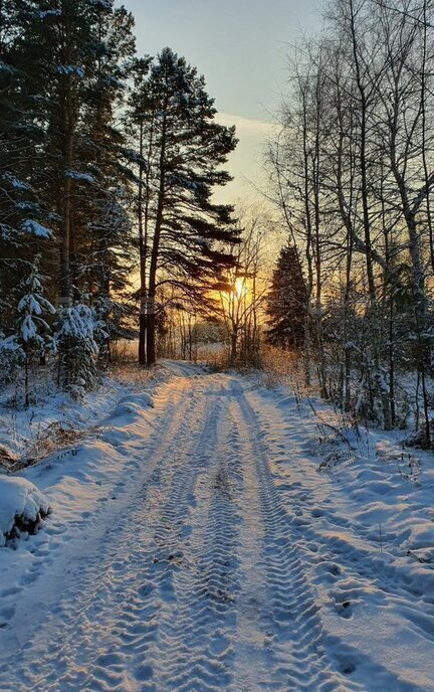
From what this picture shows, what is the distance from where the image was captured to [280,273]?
845 inches

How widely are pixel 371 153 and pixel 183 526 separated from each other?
32.8 ft

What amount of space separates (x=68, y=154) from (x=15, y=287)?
4.37m

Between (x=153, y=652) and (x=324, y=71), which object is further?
(x=324, y=71)

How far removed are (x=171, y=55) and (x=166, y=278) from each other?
34.9ft

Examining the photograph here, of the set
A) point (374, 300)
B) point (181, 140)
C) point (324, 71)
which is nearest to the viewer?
point (374, 300)

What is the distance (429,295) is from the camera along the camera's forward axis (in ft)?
27.4

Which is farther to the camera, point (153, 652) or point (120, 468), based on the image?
point (120, 468)

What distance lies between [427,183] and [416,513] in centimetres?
726

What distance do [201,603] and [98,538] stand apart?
157 centimetres

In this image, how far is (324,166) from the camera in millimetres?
12953

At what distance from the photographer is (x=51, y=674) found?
267 centimetres

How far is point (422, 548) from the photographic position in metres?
3.92

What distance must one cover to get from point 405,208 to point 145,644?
1019cm

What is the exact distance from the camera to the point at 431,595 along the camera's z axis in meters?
3.33

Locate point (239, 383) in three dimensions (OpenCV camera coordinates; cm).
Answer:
(97, 161, 1811)

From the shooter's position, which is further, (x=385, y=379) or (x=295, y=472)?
(x=385, y=379)

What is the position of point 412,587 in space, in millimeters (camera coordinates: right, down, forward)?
(1606, 1986, 3475)

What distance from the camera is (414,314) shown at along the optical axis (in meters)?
7.58

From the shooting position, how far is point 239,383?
59.4 feet

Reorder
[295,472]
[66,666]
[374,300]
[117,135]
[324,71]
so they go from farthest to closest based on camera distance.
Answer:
1. [117,135]
2. [324,71]
3. [374,300]
4. [295,472]
5. [66,666]

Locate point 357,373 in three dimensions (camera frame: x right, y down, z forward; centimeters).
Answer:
(420, 83, 1266)

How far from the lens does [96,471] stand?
6422 millimetres
